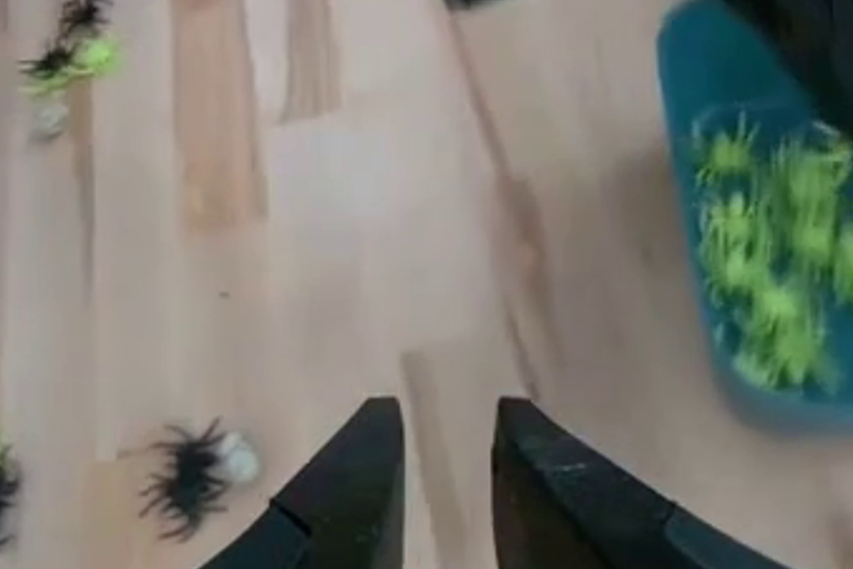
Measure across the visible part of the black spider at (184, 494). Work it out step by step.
Real size ≈ 4.1 cm
Endpoints: (178, 430), (188, 535)
Apparent size = √((188 - 178)² + (535 - 430)²) = 105 px
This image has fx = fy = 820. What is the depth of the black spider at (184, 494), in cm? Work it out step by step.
Distance = focal length · real size / apparent size = 820 · 4.1 / 105 = 32.0 cm
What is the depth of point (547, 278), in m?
0.313
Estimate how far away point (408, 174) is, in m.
0.350
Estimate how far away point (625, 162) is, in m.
0.326
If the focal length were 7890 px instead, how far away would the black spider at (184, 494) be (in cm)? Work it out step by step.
Distance = focal length · real size / apparent size = 7890 · 4.1 / 105 = 308.1 cm
